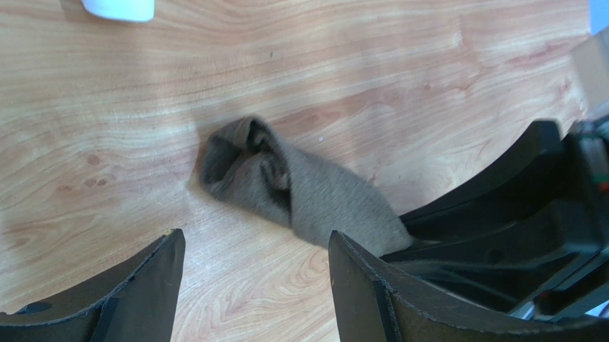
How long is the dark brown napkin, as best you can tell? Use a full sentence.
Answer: At full length, the dark brown napkin measures close to 5.3 in.
